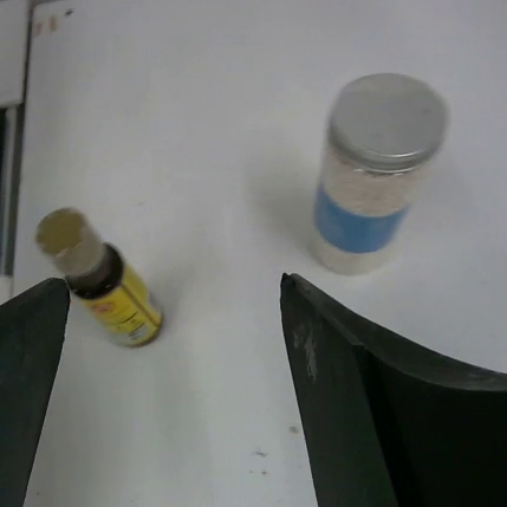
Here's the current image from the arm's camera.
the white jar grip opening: 2.2 inches
